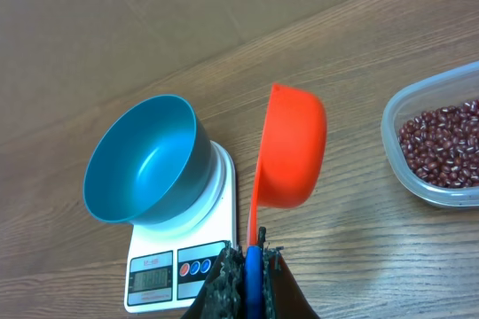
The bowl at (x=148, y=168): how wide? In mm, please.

165mm

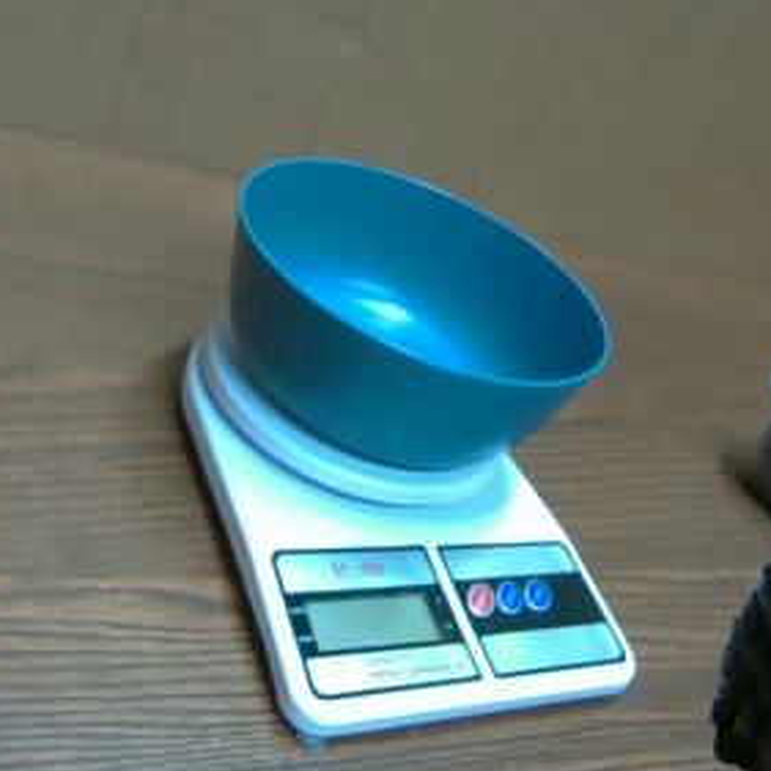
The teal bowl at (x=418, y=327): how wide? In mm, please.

134mm

